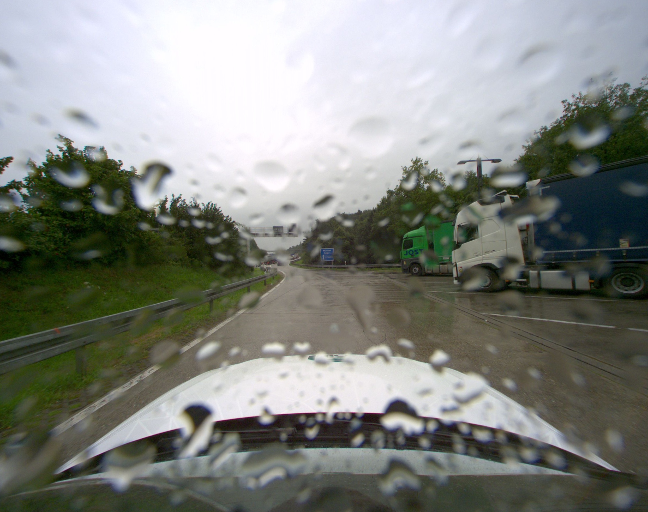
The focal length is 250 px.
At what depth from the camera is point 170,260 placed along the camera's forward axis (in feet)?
45.4

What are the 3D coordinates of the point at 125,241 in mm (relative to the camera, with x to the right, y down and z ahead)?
(-7657, -535, 9809)

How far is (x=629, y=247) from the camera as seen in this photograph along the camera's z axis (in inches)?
286

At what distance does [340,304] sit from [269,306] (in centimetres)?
229

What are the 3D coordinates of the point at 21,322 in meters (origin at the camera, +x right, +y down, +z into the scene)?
(-6.26, 1.35, 5.26)

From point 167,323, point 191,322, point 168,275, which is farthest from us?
point 168,275

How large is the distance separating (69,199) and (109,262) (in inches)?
96.6

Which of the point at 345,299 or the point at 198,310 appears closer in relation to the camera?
the point at 198,310

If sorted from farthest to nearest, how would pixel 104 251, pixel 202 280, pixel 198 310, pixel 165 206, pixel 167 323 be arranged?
1. pixel 165 206
2. pixel 202 280
3. pixel 104 251
4. pixel 198 310
5. pixel 167 323

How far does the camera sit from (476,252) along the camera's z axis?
34.3ft

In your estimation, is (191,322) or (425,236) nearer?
(191,322)

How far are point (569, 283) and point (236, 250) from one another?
63.9ft

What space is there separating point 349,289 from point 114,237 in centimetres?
995

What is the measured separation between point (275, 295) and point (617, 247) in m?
11.4

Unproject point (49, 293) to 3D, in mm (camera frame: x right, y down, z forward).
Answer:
(-6940, 933, 6444)

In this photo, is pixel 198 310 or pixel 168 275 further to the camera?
pixel 168 275

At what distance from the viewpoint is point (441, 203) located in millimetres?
23512

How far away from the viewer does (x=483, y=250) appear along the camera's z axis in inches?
404

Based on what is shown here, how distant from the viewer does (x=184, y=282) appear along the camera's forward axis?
1198cm

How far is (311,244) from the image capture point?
63.1m

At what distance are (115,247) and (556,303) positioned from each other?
14569 mm

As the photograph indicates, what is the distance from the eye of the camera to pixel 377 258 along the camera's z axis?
180 ft

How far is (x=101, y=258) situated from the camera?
364 inches
